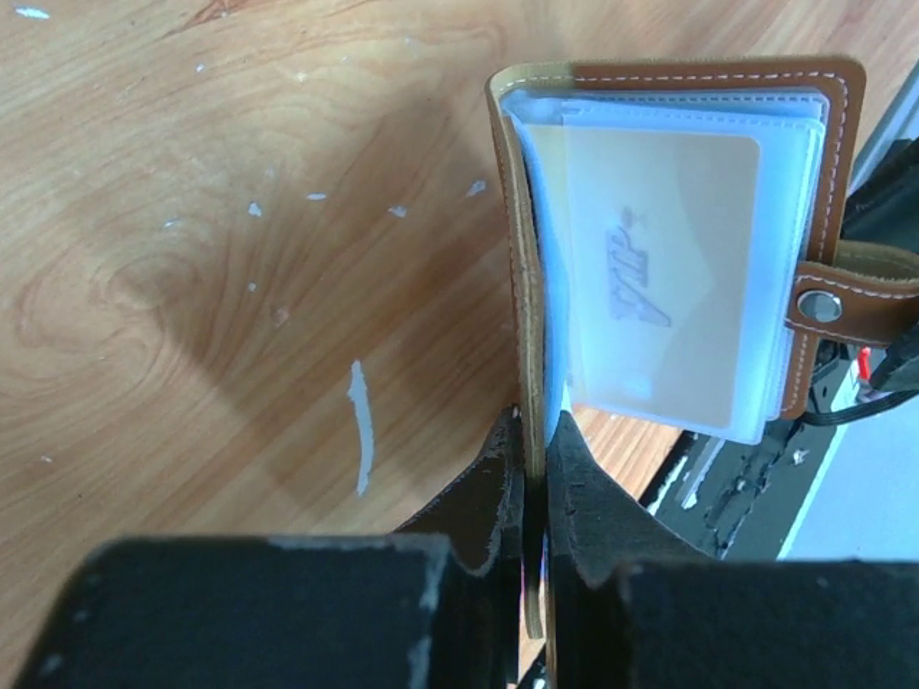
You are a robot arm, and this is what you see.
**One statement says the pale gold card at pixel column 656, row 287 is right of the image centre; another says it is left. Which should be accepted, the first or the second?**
The first.

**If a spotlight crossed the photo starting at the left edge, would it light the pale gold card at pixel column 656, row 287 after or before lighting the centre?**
After.

